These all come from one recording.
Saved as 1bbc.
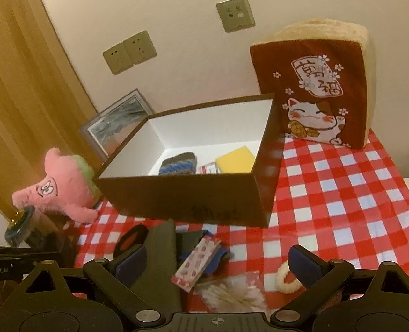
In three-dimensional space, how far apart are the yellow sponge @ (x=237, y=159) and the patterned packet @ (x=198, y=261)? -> Best guess: 8.8 in.
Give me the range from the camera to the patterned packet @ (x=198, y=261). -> About 12.3 in from the camera.
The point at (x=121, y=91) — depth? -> Somewhere near 29.7 in.
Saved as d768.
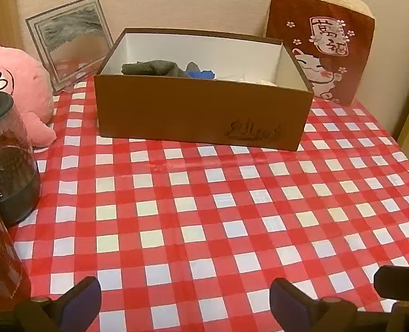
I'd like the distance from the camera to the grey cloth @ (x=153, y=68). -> Its depth is about 24.3 in.
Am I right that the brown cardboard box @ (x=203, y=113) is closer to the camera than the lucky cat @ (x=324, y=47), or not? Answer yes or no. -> yes
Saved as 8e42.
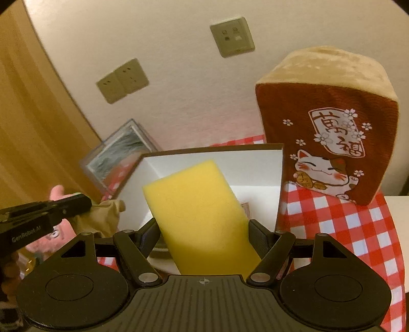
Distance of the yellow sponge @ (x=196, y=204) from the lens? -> Around 5.6 in.
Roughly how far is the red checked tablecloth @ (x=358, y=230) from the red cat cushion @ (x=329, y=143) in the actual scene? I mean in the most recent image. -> About 6.7 in.
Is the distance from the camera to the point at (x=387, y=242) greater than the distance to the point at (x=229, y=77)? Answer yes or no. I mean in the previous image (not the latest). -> no
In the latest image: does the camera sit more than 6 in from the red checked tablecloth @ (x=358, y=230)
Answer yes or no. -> yes
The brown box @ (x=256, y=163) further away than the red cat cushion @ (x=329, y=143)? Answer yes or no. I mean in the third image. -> yes
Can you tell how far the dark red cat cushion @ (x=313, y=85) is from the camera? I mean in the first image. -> Maybe 15.7 in.
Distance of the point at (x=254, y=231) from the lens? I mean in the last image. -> Depth: 4.8 in.
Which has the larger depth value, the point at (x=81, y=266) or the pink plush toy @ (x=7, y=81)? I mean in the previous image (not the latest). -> I think the pink plush toy @ (x=7, y=81).
